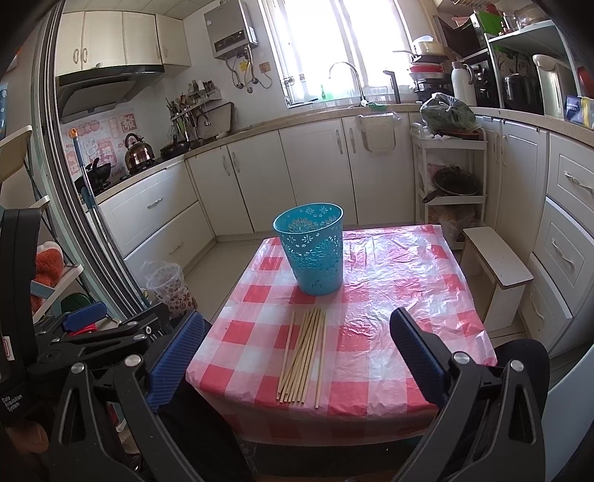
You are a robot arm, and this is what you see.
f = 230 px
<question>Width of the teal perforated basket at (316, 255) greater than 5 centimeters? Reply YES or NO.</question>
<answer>YES.</answer>
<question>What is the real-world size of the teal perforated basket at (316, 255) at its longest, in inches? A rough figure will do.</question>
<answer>Roughly 7 inches.</answer>
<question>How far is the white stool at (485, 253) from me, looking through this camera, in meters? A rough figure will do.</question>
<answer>Roughly 0.63 meters.</answer>
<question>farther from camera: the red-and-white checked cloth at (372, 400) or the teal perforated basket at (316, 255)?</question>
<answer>The teal perforated basket.</answer>
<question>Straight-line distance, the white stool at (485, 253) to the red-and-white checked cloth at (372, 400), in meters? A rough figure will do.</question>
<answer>Roughly 0.73 meters.</answer>
